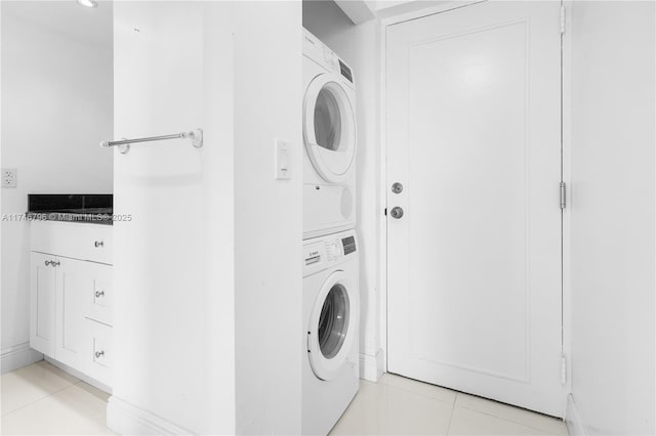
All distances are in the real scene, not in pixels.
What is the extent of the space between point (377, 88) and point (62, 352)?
225 centimetres

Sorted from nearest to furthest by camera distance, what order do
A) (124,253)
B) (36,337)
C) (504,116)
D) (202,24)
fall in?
1. (202,24)
2. (124,253)
3. (504,116)
4. (36,337)

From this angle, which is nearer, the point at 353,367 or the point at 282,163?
the point at 282,163

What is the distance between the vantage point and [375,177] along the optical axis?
1.93 m

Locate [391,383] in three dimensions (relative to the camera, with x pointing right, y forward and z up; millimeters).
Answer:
(348, 1879, -913)

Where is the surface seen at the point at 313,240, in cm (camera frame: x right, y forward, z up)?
(-6, 137, -9)

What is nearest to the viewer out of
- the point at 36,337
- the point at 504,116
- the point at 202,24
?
the point at 202,24

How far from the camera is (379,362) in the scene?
1944 mm

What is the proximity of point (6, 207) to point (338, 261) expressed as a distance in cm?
202

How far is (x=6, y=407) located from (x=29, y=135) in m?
1.54

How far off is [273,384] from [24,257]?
194cm

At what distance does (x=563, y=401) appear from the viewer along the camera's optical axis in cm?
155

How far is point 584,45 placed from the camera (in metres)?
1.29

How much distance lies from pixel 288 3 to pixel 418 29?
3.06ft

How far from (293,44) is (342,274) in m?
0.95

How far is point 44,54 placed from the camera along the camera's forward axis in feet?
7.22

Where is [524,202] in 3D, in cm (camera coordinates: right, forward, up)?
(93, 161, 7)

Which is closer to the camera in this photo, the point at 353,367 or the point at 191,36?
the point at 191,36

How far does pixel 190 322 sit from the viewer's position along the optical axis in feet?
3.90

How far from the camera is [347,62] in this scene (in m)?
1.99

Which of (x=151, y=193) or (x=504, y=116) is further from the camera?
(x=504, y=116)

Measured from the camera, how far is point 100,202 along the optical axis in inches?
97.6

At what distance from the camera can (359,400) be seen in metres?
1.72
